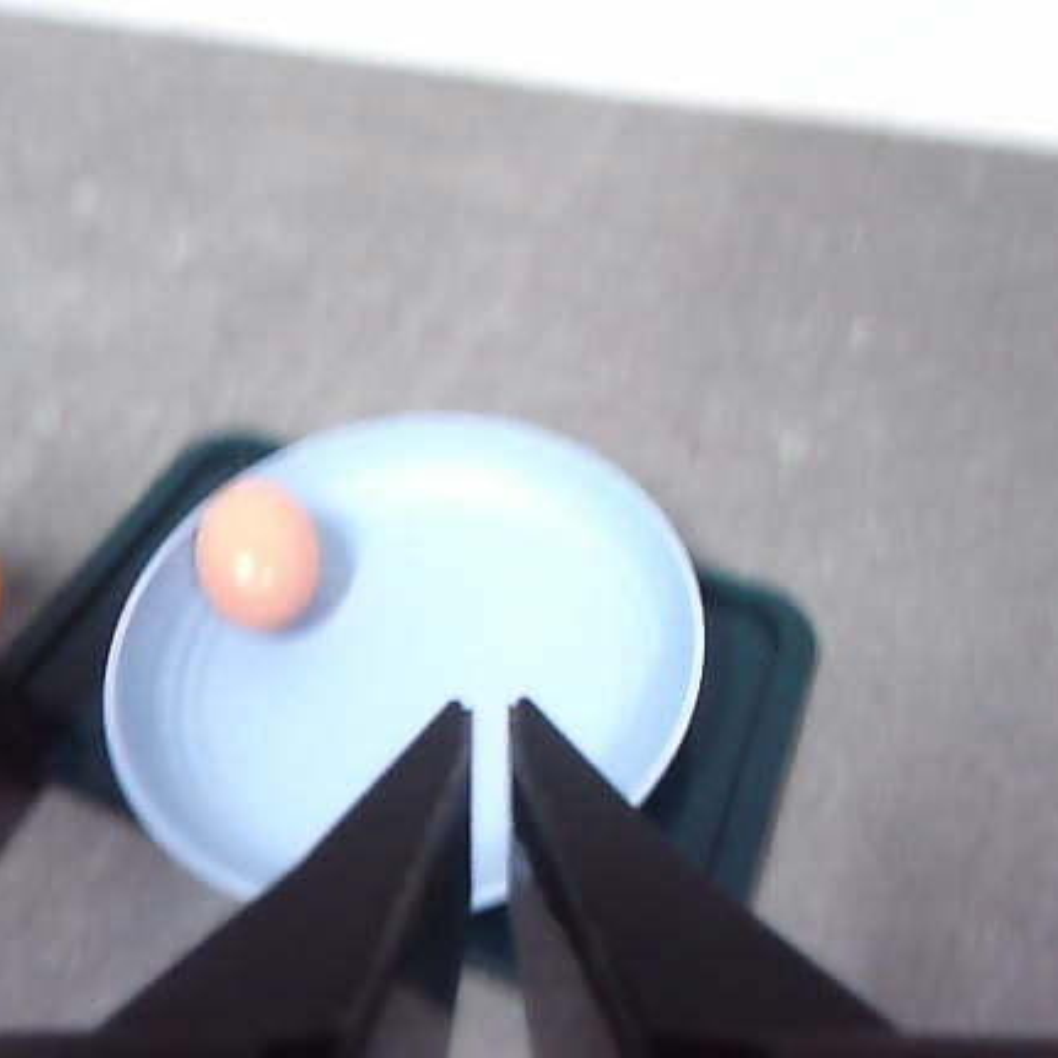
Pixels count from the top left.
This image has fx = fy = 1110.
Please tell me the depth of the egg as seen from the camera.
38.7 centimetres
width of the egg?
4.3 centimetres
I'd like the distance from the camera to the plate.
42.0 centimetres
